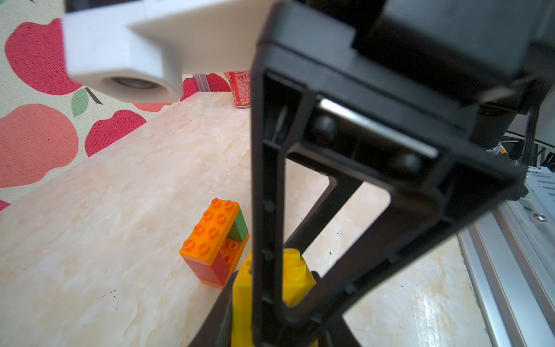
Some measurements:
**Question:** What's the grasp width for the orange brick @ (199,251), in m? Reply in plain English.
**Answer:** Roughly 0.032 metres.

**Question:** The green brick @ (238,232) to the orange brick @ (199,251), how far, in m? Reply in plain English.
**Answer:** The distance is about 0.053 metres.

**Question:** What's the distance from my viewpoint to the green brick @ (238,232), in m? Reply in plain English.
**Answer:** About 0.218 metres from the camera.

